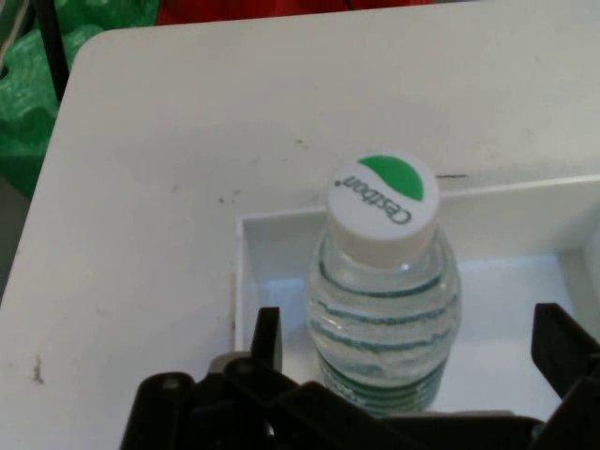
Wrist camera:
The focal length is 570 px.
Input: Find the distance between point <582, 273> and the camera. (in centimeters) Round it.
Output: 33 centimeters.
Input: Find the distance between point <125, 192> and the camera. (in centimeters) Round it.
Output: 41 centimeters.
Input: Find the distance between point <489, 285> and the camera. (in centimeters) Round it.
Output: 34 centimeters.
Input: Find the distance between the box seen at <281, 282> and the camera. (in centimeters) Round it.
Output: 36 centimeters.
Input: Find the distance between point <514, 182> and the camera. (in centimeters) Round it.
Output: 37 centimeters.
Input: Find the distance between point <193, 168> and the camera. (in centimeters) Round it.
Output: 41 centimeters.
